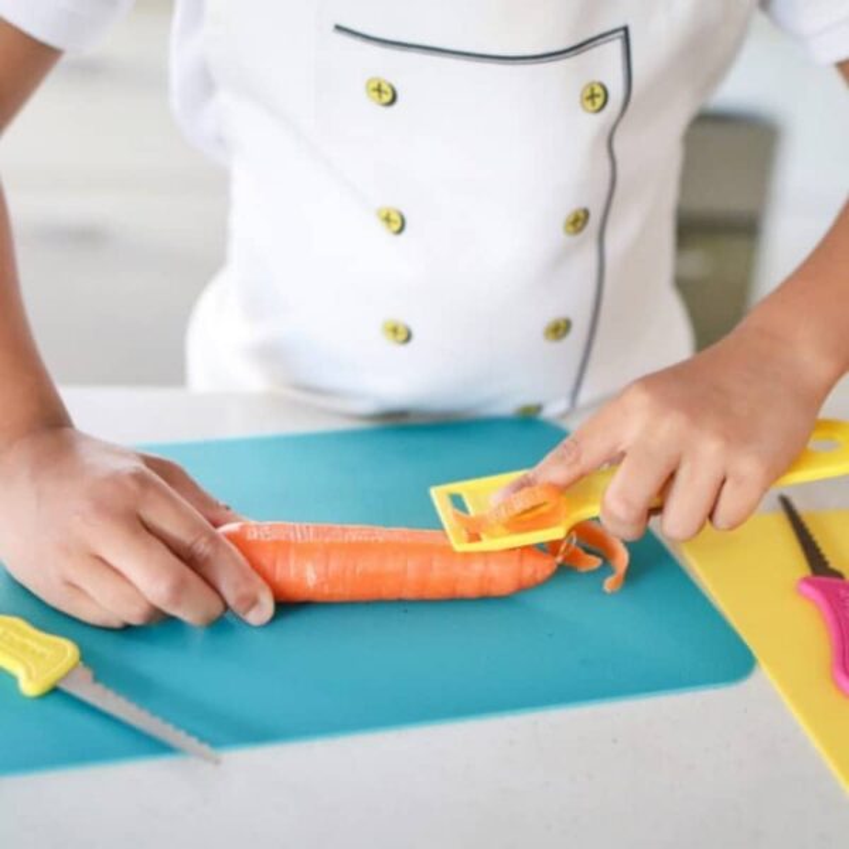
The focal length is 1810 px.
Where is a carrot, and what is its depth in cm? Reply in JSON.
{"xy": [379, 562], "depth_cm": 75.9}
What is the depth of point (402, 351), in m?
0.90
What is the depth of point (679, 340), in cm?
101.0
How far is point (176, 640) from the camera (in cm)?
73.1
